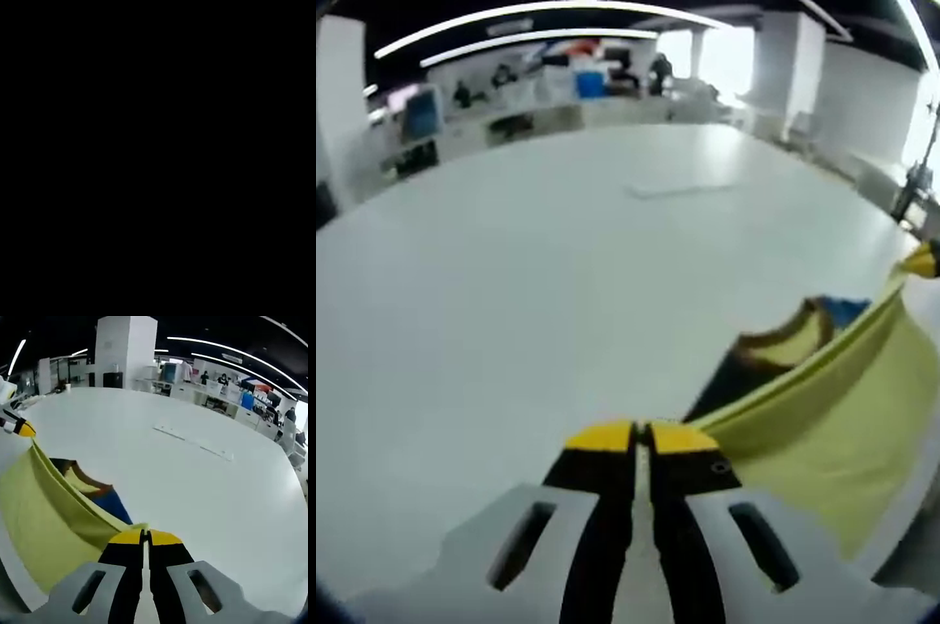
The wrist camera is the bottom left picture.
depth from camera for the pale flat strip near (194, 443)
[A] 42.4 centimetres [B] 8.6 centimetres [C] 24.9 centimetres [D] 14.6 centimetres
[A]
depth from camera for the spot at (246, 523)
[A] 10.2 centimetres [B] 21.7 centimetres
[B]
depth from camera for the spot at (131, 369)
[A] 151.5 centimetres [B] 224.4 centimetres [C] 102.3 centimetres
[B]
